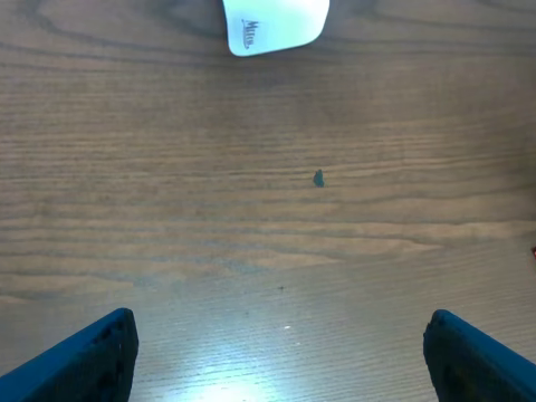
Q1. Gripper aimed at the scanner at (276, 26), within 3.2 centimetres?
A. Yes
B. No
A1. B.

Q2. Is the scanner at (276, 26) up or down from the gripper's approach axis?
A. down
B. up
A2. B.

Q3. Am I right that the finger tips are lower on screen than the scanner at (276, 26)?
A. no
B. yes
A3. B.

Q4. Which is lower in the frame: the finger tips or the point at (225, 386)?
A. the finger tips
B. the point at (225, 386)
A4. B.

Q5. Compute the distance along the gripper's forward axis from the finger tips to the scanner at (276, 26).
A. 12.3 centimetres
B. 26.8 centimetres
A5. B.

